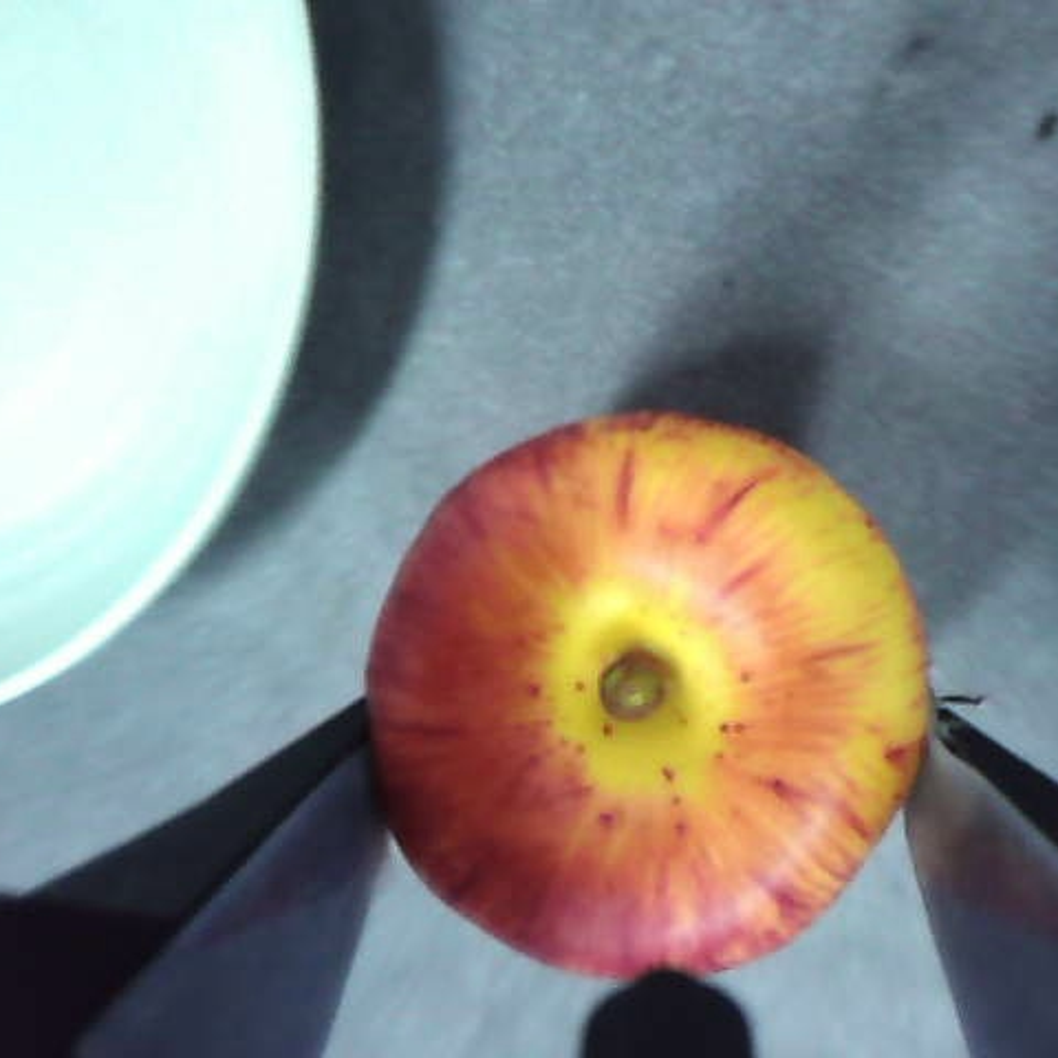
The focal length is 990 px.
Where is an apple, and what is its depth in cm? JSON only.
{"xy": [646, 677], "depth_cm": 11.3}
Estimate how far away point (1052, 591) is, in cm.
17.6
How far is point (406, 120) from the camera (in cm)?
16.8
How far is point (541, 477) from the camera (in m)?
0.118
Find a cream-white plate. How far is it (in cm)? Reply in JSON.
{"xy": [122, 177], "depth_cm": 16.7}
